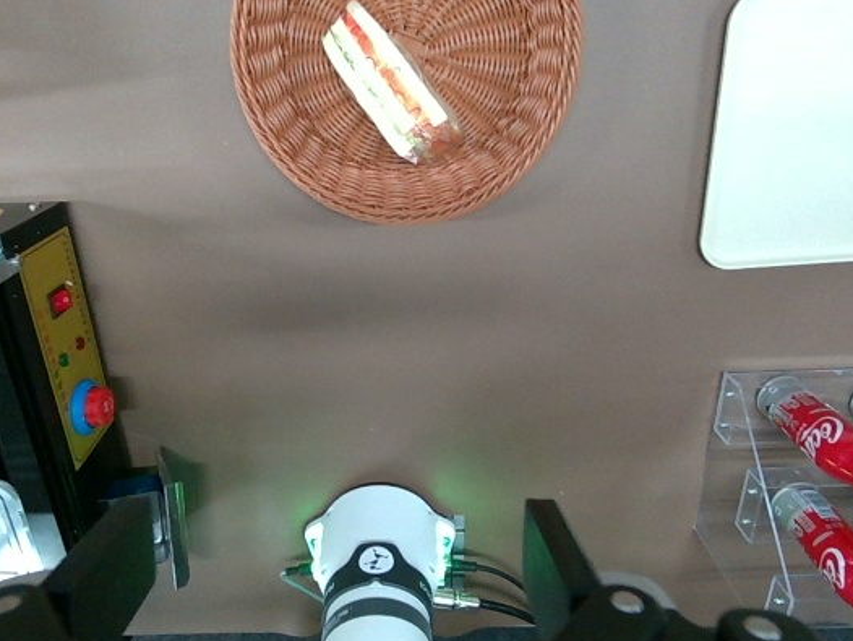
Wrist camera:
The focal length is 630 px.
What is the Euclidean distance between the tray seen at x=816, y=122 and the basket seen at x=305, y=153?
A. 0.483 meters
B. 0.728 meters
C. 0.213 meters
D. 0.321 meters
A. 0.483 meters
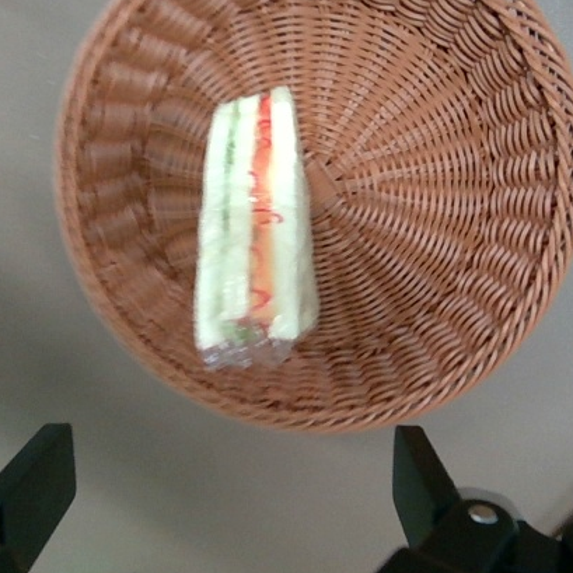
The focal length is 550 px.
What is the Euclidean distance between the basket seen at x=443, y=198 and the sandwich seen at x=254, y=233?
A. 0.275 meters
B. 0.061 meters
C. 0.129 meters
C. 0.129 meters
